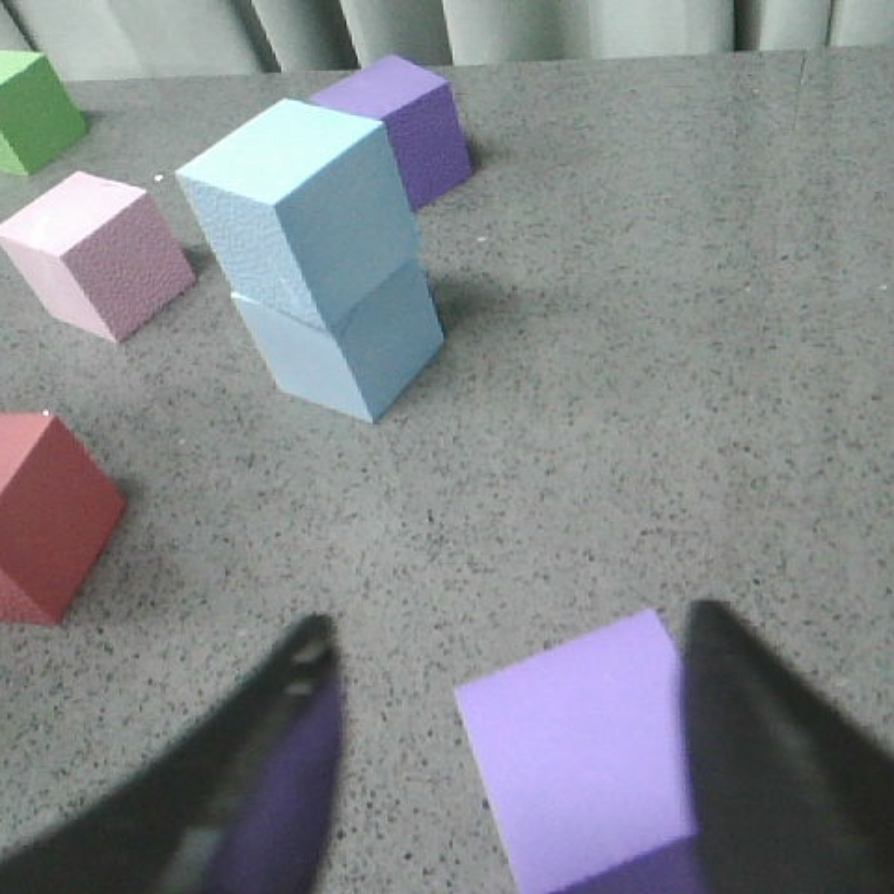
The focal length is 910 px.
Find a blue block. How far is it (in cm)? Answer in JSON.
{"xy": [297, 196], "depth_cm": 33.6}
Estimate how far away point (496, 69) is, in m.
0.63
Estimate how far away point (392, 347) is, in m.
0.41
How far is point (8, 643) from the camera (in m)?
0.37
